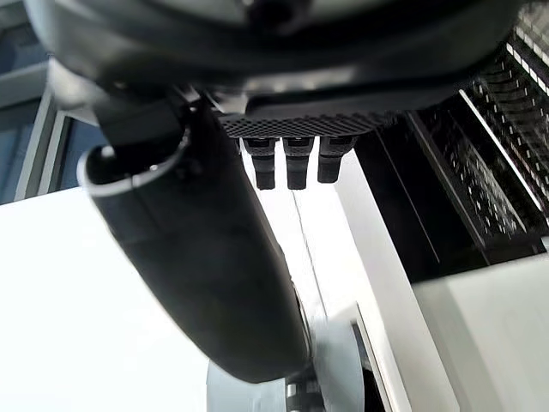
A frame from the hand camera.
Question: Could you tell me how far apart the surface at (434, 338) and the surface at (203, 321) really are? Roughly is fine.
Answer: 260 millimeters

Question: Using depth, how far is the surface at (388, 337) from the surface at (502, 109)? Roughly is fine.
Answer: 388 millimeters

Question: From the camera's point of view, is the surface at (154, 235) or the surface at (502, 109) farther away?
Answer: The surface at (502, 109)

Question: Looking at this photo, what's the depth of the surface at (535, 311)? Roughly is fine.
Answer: 251 millimeters

